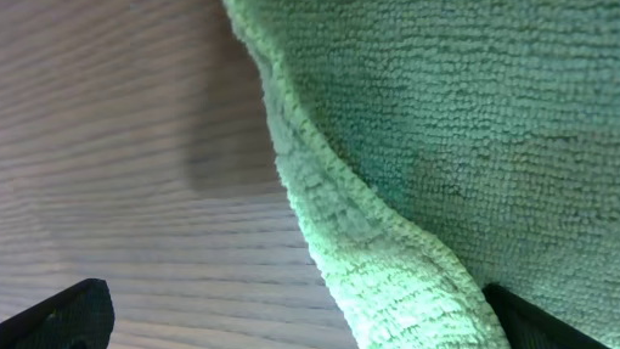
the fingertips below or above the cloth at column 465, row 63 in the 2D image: below
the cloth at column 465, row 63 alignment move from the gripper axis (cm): right: 3.5 and up: 5.6
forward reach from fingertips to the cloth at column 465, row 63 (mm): 6
